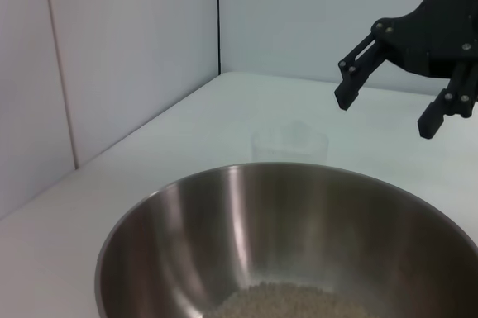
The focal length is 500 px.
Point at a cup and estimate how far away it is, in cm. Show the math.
Location: (289, 143)
Opposite edges: (250, 139), (328, 143)
Size in pixels = √((328 − 250)² + (143 − 139)²) = 78 px
Physical size ≈ 9.6 cm
Distance from the camera = focal length × physical size ÷ size in pixels = 500 × 9.6 ÷ 78 = 61.5 cm
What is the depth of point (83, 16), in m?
0.532
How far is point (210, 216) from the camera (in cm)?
37.8
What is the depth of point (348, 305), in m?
0.365
